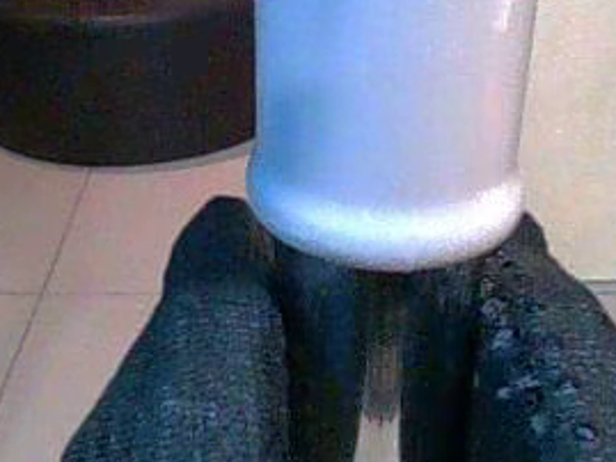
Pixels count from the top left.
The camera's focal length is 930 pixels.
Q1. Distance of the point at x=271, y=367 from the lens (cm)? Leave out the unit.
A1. 7.2

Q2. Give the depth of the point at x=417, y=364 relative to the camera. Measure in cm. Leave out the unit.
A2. 7.6

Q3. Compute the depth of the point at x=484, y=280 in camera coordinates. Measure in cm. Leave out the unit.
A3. 8.0

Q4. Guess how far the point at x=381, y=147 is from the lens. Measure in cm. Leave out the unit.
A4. 6.7

